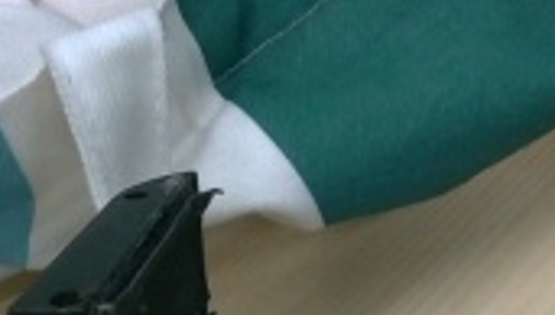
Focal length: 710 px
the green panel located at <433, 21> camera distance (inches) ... 6.6
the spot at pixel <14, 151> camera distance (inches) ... 5.5
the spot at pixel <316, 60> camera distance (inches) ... 6.5
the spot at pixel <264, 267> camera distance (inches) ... 7.7
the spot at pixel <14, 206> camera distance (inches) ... 5.8
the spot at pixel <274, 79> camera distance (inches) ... 6.5
